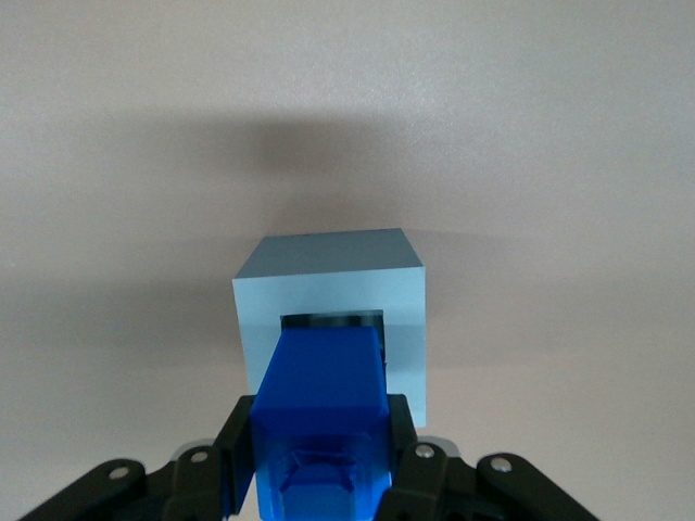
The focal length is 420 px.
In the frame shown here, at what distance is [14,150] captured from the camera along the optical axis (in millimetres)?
252

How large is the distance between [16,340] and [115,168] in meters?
0.146

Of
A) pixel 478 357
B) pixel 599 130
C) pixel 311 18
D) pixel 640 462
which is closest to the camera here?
pixel 311 18

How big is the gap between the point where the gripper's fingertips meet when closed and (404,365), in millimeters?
69

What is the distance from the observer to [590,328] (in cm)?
29.9

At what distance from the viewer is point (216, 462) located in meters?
0.106

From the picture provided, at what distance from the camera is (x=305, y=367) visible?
16.5 cm

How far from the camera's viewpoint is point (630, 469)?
338mm

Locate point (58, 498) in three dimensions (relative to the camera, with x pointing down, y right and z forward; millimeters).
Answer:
(53, -65, 92)

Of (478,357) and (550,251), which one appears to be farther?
(478,357)

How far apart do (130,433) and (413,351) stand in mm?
239

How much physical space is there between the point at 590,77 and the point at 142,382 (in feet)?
1.180

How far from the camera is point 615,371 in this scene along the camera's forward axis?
0.310 m

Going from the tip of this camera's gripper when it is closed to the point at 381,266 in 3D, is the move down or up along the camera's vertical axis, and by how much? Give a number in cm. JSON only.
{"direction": "up", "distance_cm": 5.1}

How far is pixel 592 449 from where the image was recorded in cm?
33.1

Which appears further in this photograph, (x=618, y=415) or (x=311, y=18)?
(x=618, y=415)

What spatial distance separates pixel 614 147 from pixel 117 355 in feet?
1.185

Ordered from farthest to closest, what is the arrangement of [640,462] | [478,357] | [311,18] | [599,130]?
1. [640,462]
2. [478,357]
3. [599,130]
4. [311,18]

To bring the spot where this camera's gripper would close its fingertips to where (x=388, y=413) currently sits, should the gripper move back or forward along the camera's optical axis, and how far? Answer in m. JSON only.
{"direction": "back", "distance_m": 0.020}

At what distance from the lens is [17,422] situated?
309 millimetres

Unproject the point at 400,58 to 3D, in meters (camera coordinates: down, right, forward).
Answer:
(-0.119, 0.028, 0.243)

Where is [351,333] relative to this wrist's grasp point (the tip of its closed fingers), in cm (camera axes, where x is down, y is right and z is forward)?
(-2.0, 0.9, 4.0)

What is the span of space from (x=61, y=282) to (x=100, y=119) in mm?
113

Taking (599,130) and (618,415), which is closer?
(599,130)

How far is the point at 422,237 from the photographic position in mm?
276

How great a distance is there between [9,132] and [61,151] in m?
0.030

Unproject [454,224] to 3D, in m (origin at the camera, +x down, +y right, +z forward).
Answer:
(-0.024, 0.067, 0.273)
